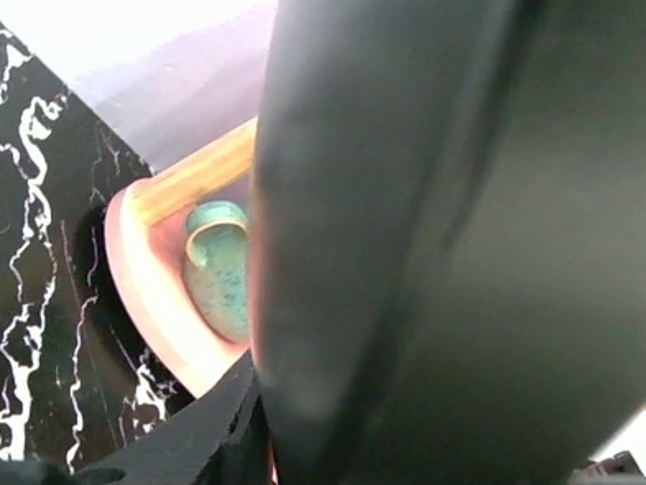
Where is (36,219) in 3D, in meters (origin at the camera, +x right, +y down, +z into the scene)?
(-0.177, -0.014, 0.398)

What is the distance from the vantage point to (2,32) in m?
0.466

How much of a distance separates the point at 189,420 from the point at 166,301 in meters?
0.345

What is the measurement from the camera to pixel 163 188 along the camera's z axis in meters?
0.446

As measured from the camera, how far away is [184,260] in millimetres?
462

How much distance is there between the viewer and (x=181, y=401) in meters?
0.440

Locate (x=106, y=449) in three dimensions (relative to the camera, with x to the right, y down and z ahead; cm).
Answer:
(-12.1, 11.6, 35.2)

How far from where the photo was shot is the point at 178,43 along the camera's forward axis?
1.660 feet

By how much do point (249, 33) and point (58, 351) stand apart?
283 mm

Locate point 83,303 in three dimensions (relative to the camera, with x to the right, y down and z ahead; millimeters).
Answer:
(-149, 38, 398)

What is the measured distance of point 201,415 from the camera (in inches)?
3.87

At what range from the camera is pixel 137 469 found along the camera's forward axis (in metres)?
0.076

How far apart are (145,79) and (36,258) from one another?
202 millimetres

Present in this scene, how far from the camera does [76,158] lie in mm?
473

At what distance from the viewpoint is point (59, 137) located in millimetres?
468

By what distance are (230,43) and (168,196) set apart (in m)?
0.145
